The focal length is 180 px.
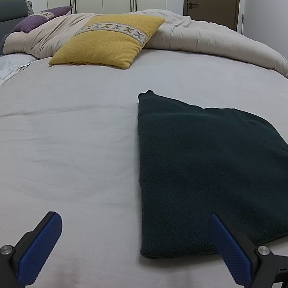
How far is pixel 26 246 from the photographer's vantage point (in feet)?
0.20

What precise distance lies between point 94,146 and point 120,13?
84.83 inches

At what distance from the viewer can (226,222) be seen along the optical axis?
3.63 inches

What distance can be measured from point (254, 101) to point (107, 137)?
417 mm

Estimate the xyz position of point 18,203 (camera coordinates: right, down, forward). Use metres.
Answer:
(-0.168, 0.076, 0.183)

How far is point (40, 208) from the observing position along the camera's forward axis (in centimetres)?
18.3

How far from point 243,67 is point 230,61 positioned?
0.07 metres

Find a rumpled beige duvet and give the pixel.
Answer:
(215, 37)

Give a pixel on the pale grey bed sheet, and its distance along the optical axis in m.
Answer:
(41, 139), 0.282 m

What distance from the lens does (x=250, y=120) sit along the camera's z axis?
0.27 metres

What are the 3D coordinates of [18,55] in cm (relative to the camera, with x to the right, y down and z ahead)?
(-75.6, -57.3, 79.2)

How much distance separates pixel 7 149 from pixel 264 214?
41.0cm

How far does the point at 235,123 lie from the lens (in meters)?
0.26

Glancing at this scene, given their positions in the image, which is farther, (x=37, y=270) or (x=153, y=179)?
(x=153, y=179)

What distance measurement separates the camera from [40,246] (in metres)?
0.07

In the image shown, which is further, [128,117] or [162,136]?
[128,117]

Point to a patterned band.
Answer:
(112, 28)

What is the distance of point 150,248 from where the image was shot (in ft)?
0.42

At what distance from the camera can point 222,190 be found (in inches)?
6.39

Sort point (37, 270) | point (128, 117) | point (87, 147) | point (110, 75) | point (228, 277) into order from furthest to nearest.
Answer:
point (110, 75) > point (128, 117) > point (87, 147) > point (228, 277) > point (37, 270)
